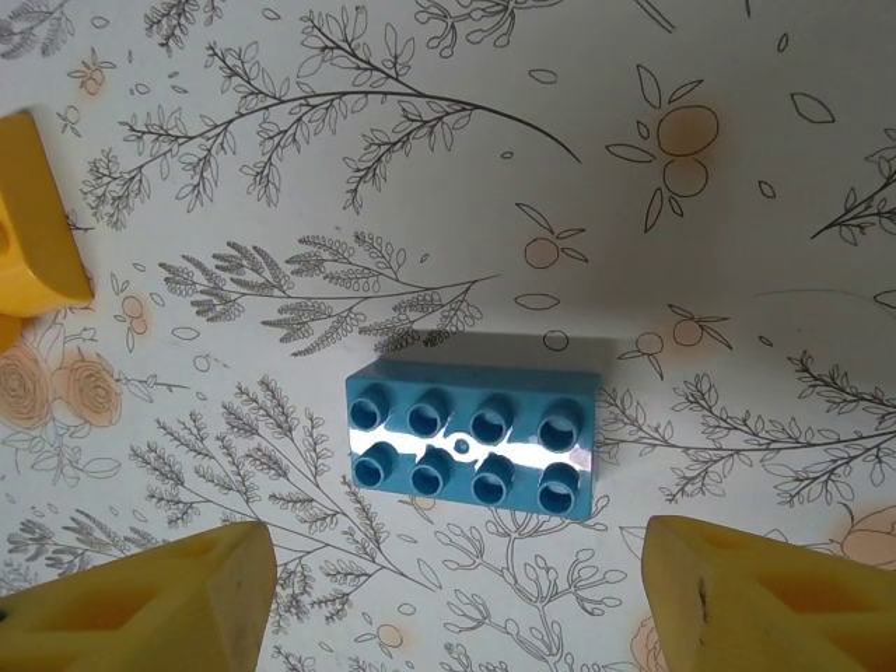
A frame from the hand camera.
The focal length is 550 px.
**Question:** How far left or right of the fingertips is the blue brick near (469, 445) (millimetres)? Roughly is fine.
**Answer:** right: 3 mm

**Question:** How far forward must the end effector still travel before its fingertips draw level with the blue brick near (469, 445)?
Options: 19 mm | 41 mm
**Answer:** 41 mm

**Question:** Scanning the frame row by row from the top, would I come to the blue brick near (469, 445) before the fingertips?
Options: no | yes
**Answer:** yes

